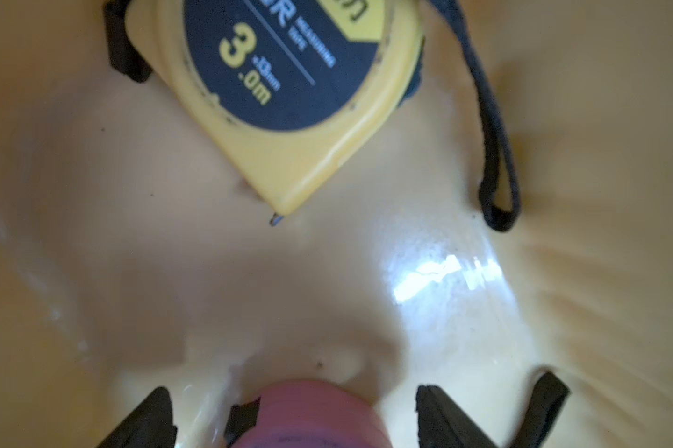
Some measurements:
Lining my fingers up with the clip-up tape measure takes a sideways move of 0.2 centimeters left.
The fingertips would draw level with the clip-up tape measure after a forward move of 0.6 centimeters.
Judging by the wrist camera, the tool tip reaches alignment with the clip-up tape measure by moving up.
